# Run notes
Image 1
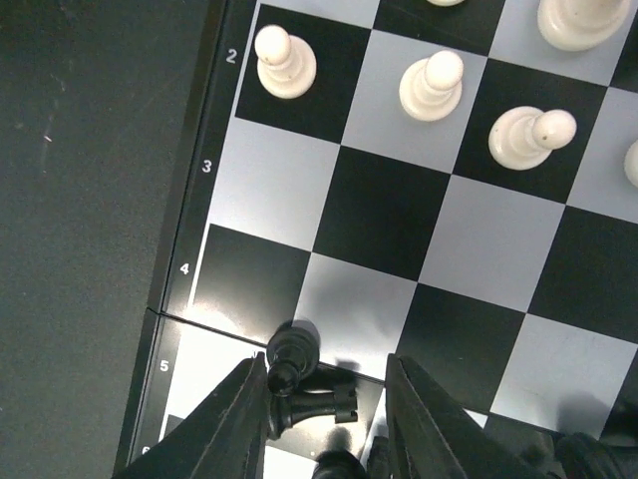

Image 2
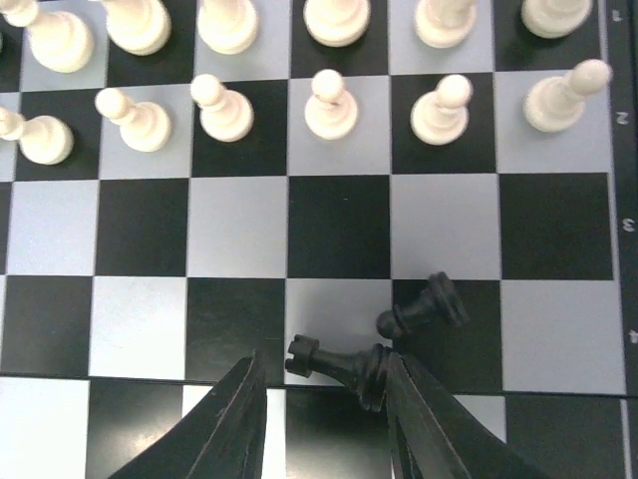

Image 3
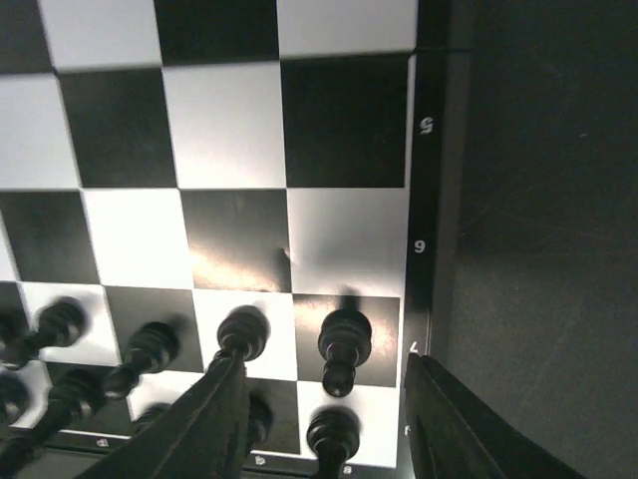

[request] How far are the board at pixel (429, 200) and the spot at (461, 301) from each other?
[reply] They're about 4.3 centimetres apart.
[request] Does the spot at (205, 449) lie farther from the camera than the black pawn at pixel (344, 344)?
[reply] No
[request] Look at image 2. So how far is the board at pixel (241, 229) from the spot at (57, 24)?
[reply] Straight line: 8.7 centimetres.
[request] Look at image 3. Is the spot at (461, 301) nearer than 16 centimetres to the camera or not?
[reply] Yes
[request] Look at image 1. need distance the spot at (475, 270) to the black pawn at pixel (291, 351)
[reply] ~5.6 centimetres
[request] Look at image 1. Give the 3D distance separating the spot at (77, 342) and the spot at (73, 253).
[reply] My estimate is 3.3 centimetres.
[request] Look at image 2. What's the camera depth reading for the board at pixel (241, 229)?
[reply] About 12.1 centimetres from the camera.
